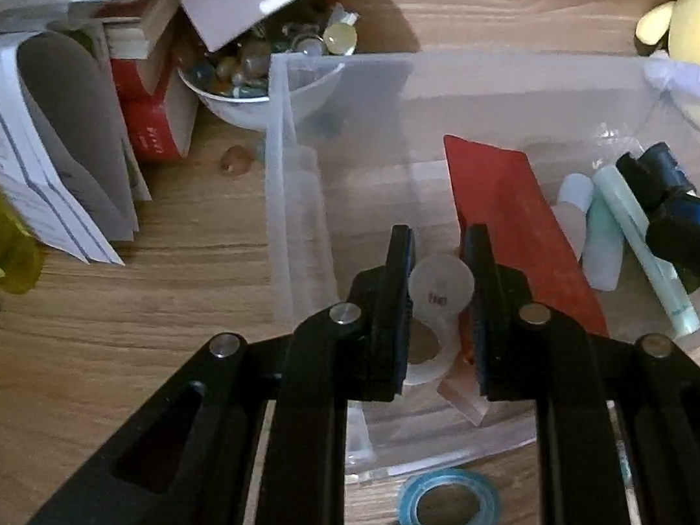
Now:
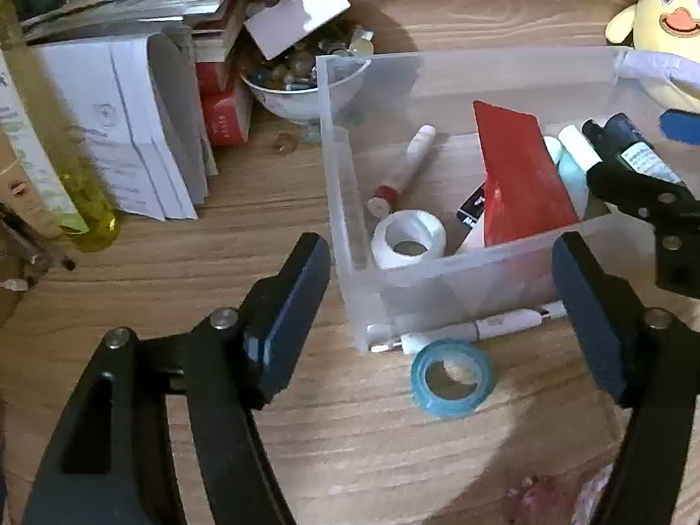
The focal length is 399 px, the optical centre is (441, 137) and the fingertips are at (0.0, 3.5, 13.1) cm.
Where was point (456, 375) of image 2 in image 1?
[453, 504]
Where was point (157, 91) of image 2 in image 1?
[41, 115]
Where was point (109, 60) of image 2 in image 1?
out of view
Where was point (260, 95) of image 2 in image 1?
[202, 98]
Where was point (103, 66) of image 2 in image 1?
out of view
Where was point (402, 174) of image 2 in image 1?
[388, 213]
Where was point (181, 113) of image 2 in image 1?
[92, 130]
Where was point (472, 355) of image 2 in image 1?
[471, 481]
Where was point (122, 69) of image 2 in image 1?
out of view
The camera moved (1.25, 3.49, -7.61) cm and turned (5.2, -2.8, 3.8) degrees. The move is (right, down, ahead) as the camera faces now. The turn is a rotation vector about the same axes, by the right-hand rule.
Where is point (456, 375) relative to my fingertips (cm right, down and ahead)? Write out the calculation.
Match in image 1: (453, 504)
Lens distortion: too large to triangulate
Depth by eye: about 17.5 cm
Right of the camera: about 0.8 cm
Down from the camera: about 12.0 cm
From the fingertips = (right, down, depth) - fingertips = (0.8, 12.0, 17.5) - (0.0, 3.5, 13.1) = (0.8, 8.5, 4.4) cm
Between the fingers? no
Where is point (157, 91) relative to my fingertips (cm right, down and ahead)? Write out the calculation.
Match in image 1: (41, 115)
Lens distortion: too large to triangulate
Depth by eye: about 17.1 cm
Right of the camera: about -15.0 cm
Down from the camera: about -2.4 cm
From the fingertips = (right, down, depth) - fingertips = (-15.0, -2.4, 17.1) - (0.0, 3.5, 13.1) = (-15.0, -5.9, 4.0) cm
Between the fingers? no
